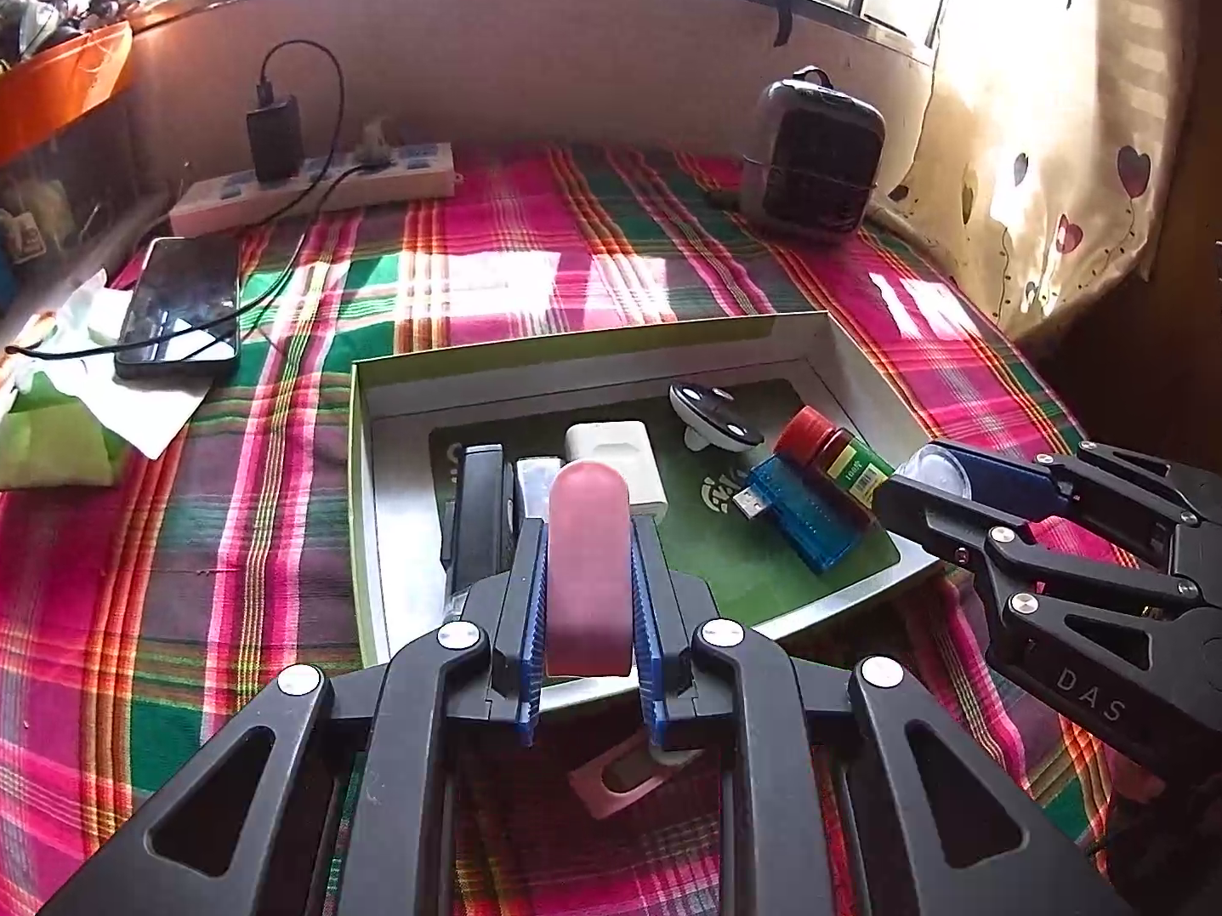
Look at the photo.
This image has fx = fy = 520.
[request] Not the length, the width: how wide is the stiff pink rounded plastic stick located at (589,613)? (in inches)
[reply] 0.7
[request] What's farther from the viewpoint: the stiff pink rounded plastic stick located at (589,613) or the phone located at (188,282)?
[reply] phone
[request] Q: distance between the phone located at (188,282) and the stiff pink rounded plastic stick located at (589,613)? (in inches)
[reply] 12.6
